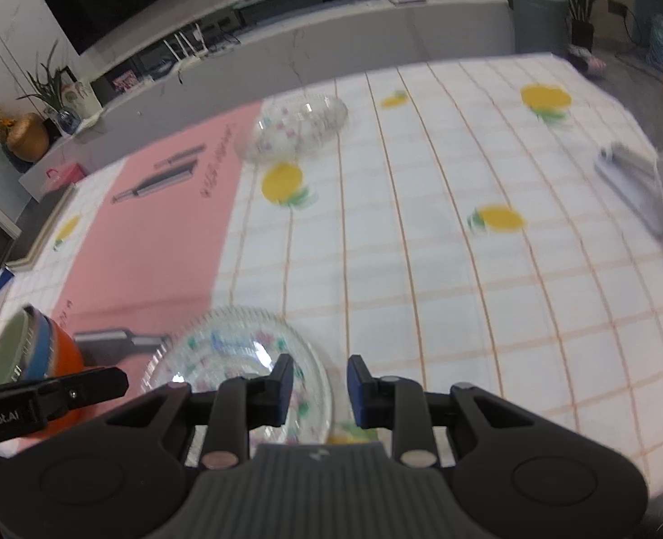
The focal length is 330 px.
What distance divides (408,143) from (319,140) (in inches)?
4.20

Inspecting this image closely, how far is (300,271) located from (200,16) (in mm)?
1710

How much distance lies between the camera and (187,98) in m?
1.394

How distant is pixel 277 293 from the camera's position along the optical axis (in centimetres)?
27.3

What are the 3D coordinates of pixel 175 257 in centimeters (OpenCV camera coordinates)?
(-16.6, -1.4, 33.5)

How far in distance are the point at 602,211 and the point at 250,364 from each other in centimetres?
32.3

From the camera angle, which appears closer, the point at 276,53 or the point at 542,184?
the point at 542,184

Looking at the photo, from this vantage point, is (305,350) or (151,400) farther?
(305,350)

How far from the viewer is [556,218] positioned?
0.795 ft

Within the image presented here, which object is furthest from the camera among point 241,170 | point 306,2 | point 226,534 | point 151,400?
point 306,2

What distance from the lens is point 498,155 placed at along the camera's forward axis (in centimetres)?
29.9

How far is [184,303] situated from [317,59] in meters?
1.377

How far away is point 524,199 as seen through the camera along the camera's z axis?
0.861ft

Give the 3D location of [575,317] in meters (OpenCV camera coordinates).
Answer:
(0.174, 0.032, 0.194)

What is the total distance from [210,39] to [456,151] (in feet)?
5.308

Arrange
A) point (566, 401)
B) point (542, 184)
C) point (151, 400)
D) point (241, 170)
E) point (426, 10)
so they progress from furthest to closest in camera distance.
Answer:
point (426, 10)
point (241, 170)
point (542, 184)
point (566, 401)
point (151, 400)

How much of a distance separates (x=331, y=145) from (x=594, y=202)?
28.7 centimetres

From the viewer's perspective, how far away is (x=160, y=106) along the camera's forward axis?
4.626 ft

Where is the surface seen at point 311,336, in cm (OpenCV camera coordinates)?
(-1.4, 4.9, 24.4)

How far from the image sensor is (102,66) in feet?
4.450

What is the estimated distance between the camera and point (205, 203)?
0.374 metres

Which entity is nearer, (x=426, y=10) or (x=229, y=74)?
(x=426, y=10)

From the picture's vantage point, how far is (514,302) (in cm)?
21.5
